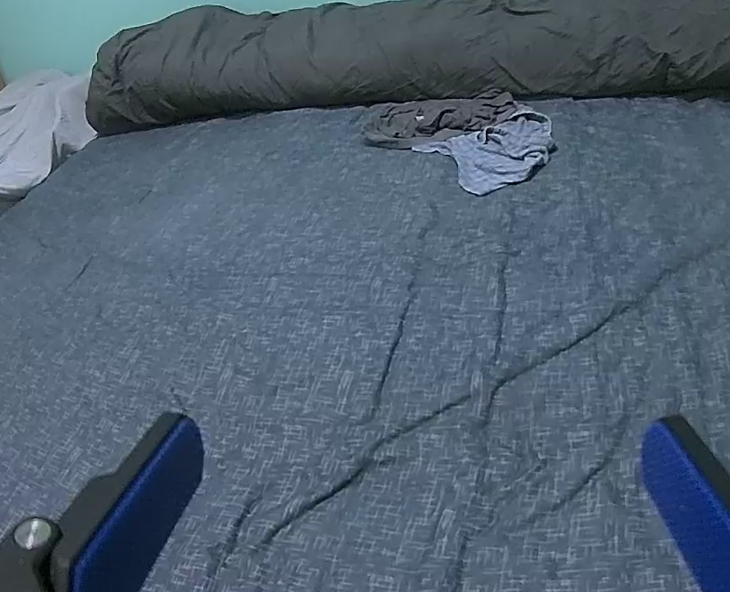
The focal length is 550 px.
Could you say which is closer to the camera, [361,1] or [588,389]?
[588,389]

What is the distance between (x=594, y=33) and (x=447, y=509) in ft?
3.07

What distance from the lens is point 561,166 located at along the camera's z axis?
815 millimetres

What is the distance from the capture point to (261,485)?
48.7cm

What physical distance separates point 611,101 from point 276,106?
2.336 ft

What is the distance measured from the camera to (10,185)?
1.10 metres

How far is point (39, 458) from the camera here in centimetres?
53.5

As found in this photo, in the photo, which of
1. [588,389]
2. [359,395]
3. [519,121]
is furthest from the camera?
[519,121]

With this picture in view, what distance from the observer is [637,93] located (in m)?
0.95

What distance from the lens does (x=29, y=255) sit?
90.8 centimetres

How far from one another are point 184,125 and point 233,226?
54.0 centimetres

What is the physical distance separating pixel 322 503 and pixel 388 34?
94.6 cm

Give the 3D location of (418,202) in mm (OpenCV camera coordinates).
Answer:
(78, -138, 802)

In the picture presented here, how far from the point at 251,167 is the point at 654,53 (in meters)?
0.81

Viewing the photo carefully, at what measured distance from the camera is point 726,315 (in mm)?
513

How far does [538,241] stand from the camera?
2.234 ft

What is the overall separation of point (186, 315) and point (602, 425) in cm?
51.3

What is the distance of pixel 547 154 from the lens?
851 millimetres

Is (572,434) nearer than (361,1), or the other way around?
(572,434)

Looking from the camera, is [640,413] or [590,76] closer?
[640,413]

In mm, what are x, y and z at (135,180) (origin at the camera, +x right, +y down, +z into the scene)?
(-484, -234, 1065)

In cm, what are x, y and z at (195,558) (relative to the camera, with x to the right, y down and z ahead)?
(-15.3, 22.9, 42.7)

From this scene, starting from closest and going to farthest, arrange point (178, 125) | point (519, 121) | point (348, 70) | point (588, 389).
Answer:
point (588, 389) → point (519, 121) → point (348, 70) → point (178, 125)
